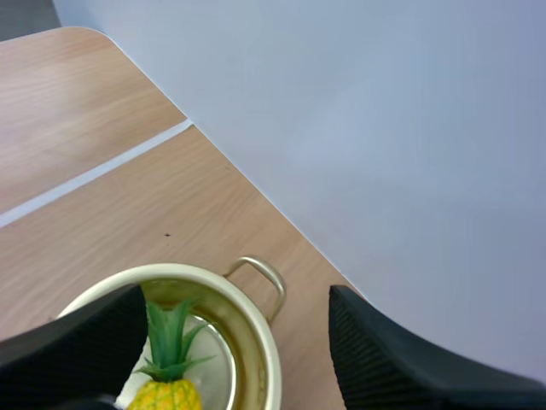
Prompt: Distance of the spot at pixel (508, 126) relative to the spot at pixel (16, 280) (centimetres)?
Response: 38.7

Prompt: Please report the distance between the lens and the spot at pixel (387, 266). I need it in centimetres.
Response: 31.6

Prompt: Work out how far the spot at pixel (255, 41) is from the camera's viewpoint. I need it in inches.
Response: 10.7

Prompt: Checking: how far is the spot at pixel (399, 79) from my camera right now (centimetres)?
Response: 20.6

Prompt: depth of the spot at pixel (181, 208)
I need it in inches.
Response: 14.3

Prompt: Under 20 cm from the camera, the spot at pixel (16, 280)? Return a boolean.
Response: false

